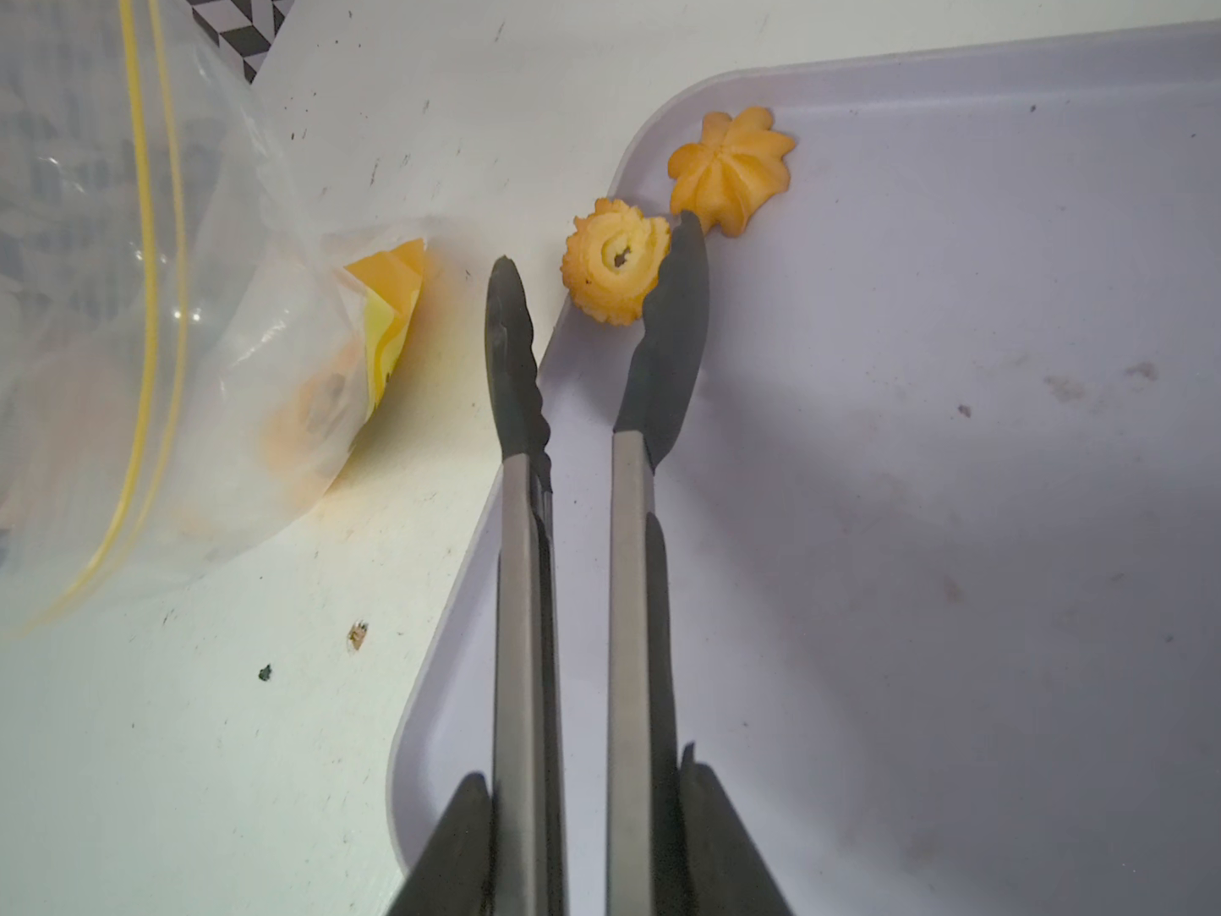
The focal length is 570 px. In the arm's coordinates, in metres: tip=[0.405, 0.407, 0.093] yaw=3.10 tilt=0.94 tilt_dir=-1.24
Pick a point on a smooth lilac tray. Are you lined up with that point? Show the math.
Smooth lilac tray: pixel (993, 472)
Where the gripper would land if lowered vertically: (538, 795)
Offset right in the picture ≈ 0.089 m
Offset up in the picture ≈ 0.065 m
Picture right, in the arm's axes = (cos(yaw), sin(yaw)) = (cos(3.10), sin(3.10)) = (-0.999, 0.042)
Picture up, in the arm's axes = (-sin(yaw), cos(yaw)) = (-0.042, -0.999)
Move = offset right · picture right + offset up · picture up = 0.089 · (-0.999, 0.042) + 0.065 · (-0.042, -0.999) = (-0.092, -0.061) m
Target = tip + move = (0.405, 0.407) + (-0.092, -0.061) = (0.313, 0.346) m
Distance to move = √((-0.092)² + (-0.061)²) = 0.110 m
Lined up (within 0.02 m)? 0.110 ≥ 0.02, so no
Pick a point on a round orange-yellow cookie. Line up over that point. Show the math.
Round orange-yellow cookie: pixel (621, 239)
Where the gripper would land if lowered vertically: (538, 795)
Offset right in the picture ≈ 0.005 m
Offset up in the picture ≈ 0.151 m
Picture right, in the arm's axes = (cos(yaw), sin(yaw)) = (cos(3.10), sin(3.10)) = (-0.999, 0.042)
Picture up, in the arm's axes = (-sin(yaw), cos(yaw)) = (-0.042, -0.999)
Move = offset right · picture right + offset up · picture up = 0.005 · (-0.999, 0.042) + 0.151 · (-0.042, -0.999) = (-0.011, -0.151) m
Target = tip + move = (0.405, 0.407) + (-0.011, -0.151) = (0.394, 0.256) m
Distance to move = √((-0.011)² + (-0.151)²) = 0.151 m
Lined up before moving (within 0.02 m)? 0.151 ≥ 0.02, so no
